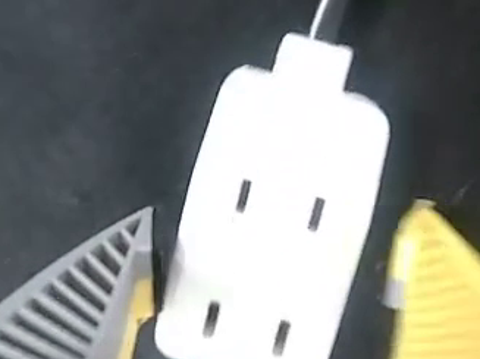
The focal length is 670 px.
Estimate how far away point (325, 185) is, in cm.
10.5
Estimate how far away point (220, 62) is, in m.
0.123
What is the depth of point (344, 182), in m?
0.105
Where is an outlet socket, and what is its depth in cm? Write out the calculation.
Pixel: (276, 223)
Opposite edges: (189, 180), (368, 227)
Apparent span = sqrt((368 - 189)**2 + (227 - 180)**2) = 185 px
Physical span ~ 2.9 cm
Distance = focal length * physical span / apparent span = 670 * 2.9 / 185 = 10.5 cm
